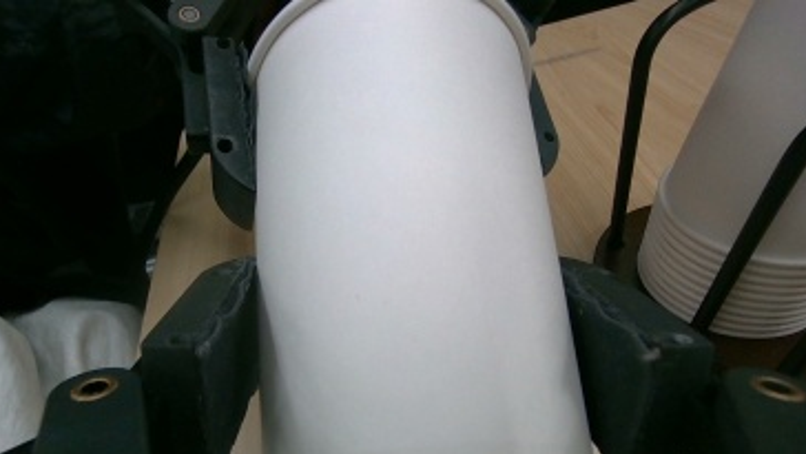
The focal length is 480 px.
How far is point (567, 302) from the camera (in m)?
0.085
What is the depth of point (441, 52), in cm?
8.3
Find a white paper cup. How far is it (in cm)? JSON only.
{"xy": [424, 410], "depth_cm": 6.4}
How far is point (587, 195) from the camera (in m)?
0.304
